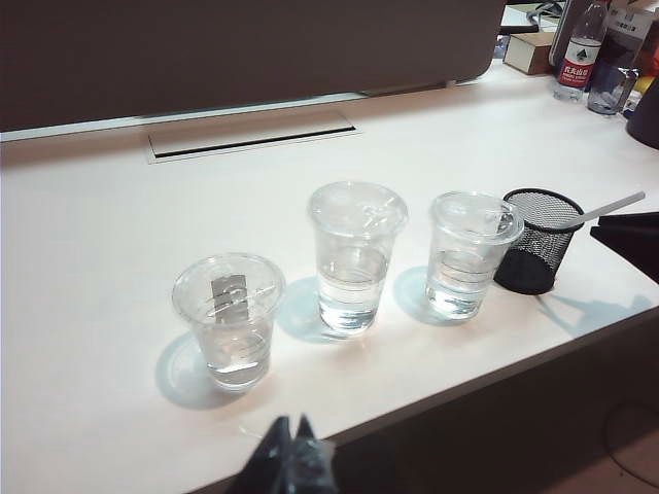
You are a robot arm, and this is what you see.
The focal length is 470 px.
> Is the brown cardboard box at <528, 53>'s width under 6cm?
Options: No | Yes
No
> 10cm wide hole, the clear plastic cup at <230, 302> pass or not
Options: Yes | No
Yes
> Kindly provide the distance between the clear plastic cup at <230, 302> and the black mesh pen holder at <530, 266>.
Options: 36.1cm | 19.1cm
36.1cm
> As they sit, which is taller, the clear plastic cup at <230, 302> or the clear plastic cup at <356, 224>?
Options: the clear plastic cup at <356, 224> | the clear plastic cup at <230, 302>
the clear plastic cup at <356, 224>
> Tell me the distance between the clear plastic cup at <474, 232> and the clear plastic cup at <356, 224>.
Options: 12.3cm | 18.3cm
12.3cm
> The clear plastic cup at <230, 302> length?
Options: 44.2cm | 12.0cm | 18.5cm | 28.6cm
12.0cm
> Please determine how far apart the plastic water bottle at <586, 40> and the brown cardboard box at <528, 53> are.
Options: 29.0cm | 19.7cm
19.7cm
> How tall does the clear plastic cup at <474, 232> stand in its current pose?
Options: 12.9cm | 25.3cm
12.9cm
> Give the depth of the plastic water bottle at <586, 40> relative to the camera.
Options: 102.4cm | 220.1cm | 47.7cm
102.4cm
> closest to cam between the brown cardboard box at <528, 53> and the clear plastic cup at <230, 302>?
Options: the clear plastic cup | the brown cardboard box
the clear plastic cup
